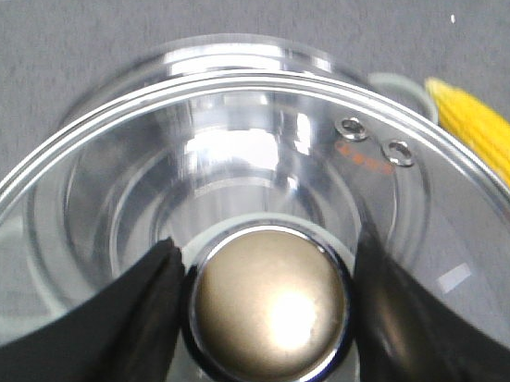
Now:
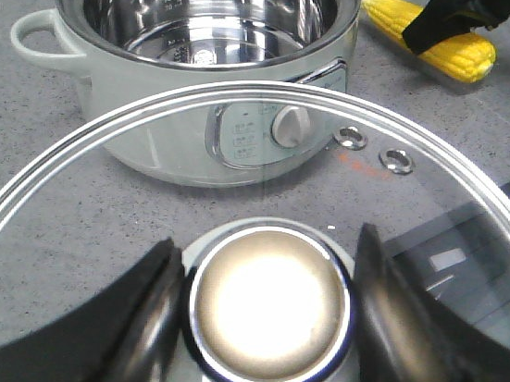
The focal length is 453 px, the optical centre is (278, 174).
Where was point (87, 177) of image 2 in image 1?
hidden
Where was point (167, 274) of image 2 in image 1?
on the gripper
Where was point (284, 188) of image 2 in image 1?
out of view
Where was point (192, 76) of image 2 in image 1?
out of view
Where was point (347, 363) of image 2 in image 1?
moved
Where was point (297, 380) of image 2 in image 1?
moved
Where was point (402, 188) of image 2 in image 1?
hidden
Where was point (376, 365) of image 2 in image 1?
on the gripper
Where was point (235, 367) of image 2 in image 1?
moved
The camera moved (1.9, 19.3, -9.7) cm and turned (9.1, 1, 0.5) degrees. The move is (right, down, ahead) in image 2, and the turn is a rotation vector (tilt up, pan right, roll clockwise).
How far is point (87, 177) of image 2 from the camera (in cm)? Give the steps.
Match in image 1: hidden, so can't triangulate
Estimated depth ≈ 40.1 cm
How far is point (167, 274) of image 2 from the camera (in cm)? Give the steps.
Match in image 1: it moves with the camera, so can't triangulate
Estimated depth ≈ 10.3 cm
